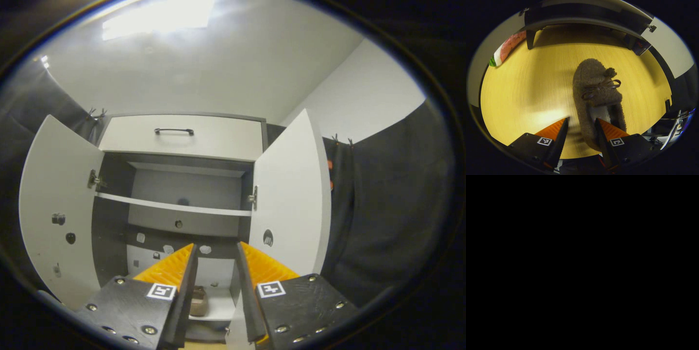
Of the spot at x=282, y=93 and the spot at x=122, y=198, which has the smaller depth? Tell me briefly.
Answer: Should be the spot at x=122, y=198.
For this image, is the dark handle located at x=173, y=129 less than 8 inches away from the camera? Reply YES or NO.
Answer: NO
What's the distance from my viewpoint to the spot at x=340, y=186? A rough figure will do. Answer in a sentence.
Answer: The spot at x=340, y=186 sits about 30 inches away.
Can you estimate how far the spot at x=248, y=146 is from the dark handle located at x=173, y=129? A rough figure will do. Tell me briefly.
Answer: ~8 inches
